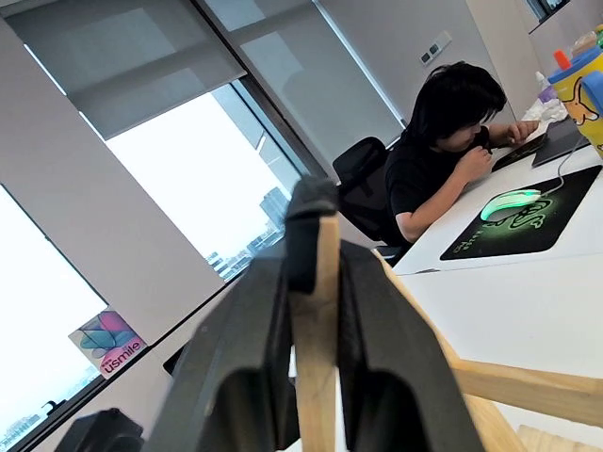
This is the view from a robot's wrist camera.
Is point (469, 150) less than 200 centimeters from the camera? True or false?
True
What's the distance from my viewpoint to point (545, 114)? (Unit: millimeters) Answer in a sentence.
Along the camera's viewing axis, point (545, 114) is 1024 millimeters out.
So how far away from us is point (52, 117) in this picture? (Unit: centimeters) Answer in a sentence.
In this image, the depth of point (52, 117) is roughly 147.5 centimeters.
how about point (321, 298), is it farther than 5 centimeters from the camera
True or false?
True
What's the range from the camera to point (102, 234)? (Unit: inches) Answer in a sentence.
Along the camera's viewing axis, point (102, 234) is 58.8 inches out.
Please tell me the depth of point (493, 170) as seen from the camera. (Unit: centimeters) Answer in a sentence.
Seen from the camera, point (493, 170) lies at a depth of 96.5 centimeters.
